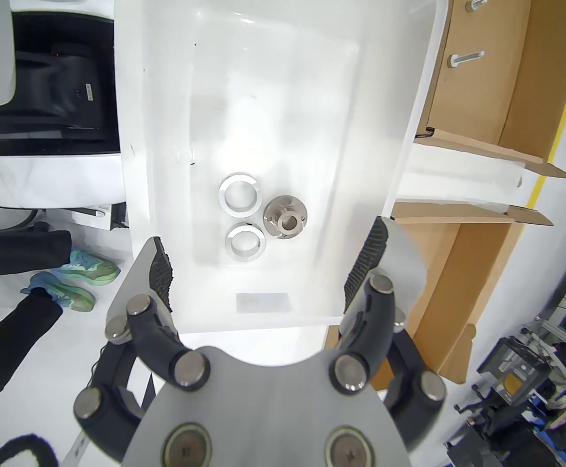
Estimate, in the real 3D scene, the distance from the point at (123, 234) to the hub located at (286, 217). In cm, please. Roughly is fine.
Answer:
95 cm
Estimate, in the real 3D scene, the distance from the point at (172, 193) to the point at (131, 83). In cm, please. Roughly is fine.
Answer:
11 cm
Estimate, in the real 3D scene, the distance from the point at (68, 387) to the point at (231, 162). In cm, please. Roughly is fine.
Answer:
192 cm
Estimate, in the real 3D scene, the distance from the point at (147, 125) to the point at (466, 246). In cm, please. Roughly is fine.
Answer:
48 cm
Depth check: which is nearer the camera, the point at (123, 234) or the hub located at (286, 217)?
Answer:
the hub located at (286, 217)
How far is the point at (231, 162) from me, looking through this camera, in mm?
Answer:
237 mm
